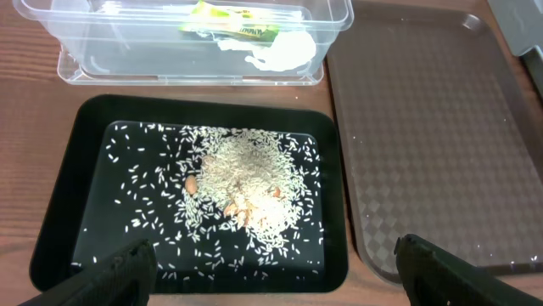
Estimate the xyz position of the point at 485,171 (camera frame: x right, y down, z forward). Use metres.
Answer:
(0.281, 0.024, 0.362)

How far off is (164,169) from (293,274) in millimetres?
177

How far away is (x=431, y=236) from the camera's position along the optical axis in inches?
12.50

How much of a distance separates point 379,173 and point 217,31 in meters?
0.24

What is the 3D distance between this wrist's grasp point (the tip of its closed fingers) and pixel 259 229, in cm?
20.3

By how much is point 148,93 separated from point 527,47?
56.3 cm

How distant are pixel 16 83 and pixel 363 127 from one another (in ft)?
1.38

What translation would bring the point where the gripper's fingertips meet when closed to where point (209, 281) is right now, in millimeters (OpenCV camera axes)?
(-62, 91, 172)

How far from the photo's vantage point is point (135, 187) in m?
0.29

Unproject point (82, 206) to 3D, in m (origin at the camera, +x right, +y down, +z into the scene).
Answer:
(-0.191, 0.053, 0.273)

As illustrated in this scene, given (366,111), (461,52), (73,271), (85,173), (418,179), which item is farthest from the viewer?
(461,52)

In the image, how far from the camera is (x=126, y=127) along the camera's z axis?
31.1cm

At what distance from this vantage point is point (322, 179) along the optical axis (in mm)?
324

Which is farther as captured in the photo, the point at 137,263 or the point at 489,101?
the point at 489,101

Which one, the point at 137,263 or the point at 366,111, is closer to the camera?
the point at 137,263

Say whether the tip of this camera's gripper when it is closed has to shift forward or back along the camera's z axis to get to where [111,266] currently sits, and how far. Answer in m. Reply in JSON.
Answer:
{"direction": "back", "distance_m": 0.022}

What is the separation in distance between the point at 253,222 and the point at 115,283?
0.732 feet

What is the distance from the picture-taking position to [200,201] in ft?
0.96

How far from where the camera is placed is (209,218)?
0.945ft

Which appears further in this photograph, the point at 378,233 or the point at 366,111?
the point at 366,111

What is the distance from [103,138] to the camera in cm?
30.2

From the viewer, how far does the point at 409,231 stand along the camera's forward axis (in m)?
0.32

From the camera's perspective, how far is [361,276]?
292 mm

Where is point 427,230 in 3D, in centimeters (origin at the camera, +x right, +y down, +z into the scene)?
(17.9, 9.0, 31.9)

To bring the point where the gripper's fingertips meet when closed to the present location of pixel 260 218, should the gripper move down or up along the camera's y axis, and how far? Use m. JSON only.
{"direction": "down", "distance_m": 0.035}

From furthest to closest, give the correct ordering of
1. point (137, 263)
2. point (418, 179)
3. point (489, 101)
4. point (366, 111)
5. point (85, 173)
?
1. point (489, 101)
2. point (366, 111)
3. point (418, 179)
4. point (85, 173)
5. point (137, 263)

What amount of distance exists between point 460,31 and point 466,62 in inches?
2.65
